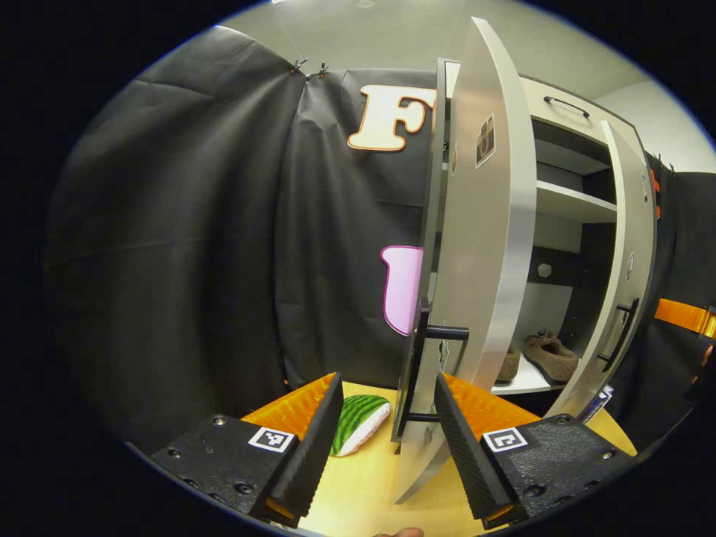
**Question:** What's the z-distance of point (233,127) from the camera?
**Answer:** 46.1 cm

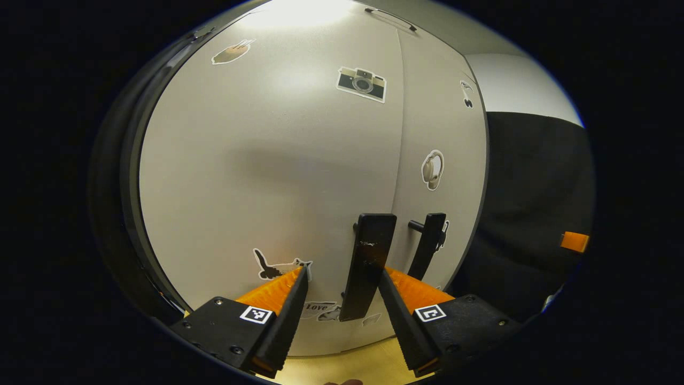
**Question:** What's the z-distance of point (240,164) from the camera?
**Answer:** 10.4 cm

